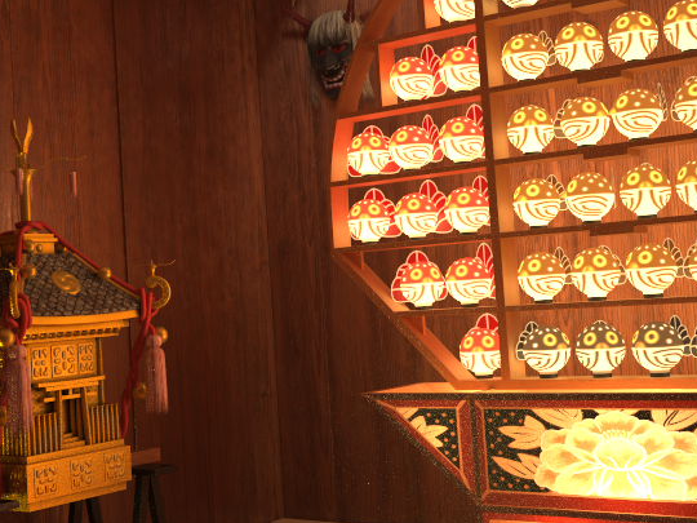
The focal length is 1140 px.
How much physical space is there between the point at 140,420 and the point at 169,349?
0.98ft

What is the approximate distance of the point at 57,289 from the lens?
3.20 m

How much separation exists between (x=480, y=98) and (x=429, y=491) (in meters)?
1.58

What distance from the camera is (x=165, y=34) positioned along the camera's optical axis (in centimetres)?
433

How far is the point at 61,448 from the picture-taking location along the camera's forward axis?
10.4 ft

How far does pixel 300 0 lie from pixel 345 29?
12.6 inches

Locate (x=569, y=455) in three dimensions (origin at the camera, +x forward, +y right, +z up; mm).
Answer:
(3178, 609, -532)

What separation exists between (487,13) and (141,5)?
4.72ft

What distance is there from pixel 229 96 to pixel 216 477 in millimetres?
1512

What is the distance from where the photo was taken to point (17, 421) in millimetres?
2951

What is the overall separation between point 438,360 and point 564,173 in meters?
0.88

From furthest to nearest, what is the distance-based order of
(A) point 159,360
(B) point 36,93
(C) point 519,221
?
(C) point 519,221 > (B) point 36,93 > (A) point 159,360

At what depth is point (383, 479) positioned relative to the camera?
4439 mm

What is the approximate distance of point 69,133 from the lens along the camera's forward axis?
12.8 feet

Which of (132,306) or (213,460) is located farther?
(213,460)

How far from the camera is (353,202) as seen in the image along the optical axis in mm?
4502

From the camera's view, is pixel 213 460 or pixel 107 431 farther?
pixel 213 460

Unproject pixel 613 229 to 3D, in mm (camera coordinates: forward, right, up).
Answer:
(3226, 746, 92)

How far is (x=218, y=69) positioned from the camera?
4569 millimetres

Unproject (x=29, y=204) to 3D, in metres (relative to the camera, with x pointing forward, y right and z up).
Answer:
(3.34, -0.94, 0.17)

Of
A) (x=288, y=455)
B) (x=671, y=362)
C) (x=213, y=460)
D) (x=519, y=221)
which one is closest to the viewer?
(x=671, y=362)

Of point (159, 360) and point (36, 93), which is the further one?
point (36, 93)

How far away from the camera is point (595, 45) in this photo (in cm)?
328
